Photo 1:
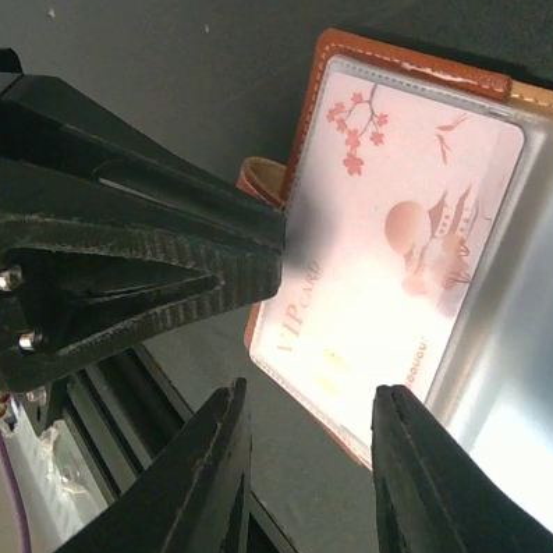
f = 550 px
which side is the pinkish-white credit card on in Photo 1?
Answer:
Right.
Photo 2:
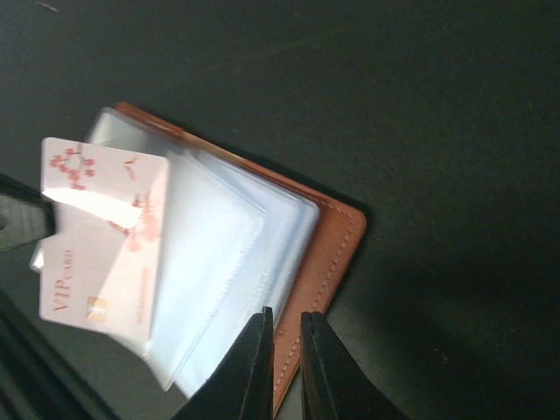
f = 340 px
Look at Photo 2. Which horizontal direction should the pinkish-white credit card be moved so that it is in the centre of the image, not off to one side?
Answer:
Right.
